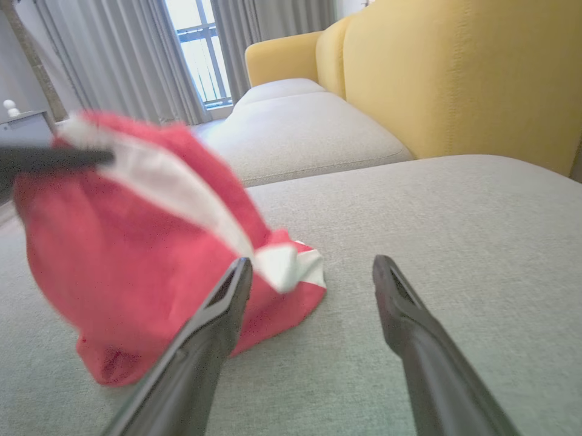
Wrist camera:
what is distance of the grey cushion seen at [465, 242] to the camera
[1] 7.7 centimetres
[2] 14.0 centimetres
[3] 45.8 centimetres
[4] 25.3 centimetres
[4]
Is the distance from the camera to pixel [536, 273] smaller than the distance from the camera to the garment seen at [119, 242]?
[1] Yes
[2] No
[2]
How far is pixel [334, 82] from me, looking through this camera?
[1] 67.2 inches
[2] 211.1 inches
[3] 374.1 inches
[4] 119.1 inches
[1]
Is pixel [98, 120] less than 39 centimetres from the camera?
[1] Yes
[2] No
[1]
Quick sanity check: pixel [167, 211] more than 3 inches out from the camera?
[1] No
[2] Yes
[2]
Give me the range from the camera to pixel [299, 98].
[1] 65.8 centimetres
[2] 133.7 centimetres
[2]
